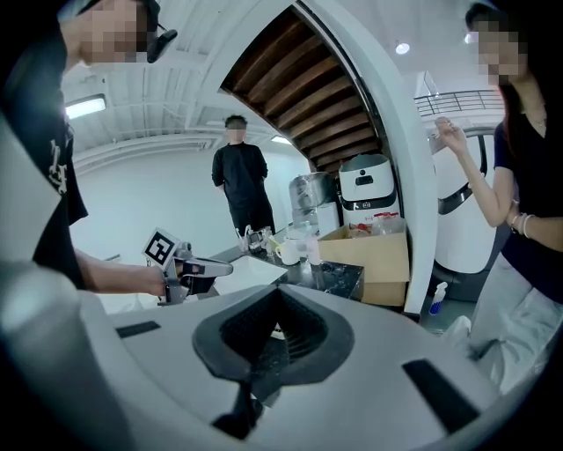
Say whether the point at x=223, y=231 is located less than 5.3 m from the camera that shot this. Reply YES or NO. YES
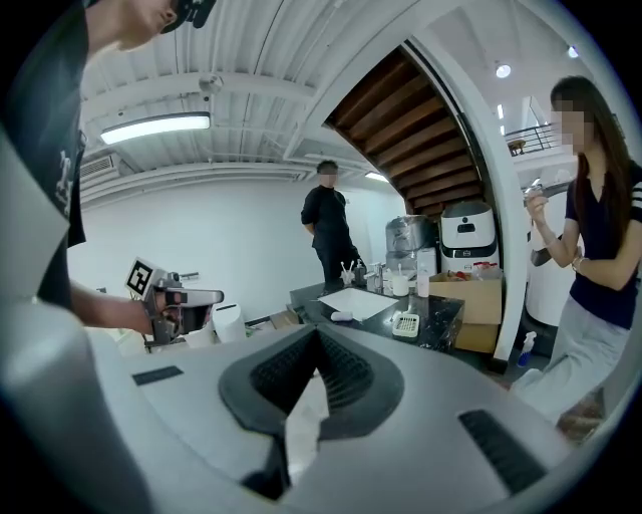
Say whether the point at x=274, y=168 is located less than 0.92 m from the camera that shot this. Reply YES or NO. NO
